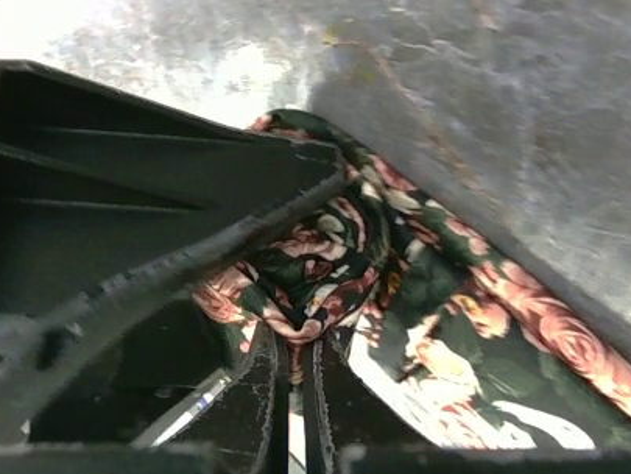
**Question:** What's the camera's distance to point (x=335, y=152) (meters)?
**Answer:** roughly 0.148 meters

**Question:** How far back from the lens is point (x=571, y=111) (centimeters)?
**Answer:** roughly 10.3 centimeters

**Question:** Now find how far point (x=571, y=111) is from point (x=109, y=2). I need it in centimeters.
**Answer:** roughly 16.9 centimeters

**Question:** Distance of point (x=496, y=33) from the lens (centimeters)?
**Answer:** roughly 10.7 centimeters

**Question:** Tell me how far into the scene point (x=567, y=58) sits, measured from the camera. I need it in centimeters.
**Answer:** roughly 9.9 centimeters

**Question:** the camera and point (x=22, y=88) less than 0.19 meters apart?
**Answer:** yes

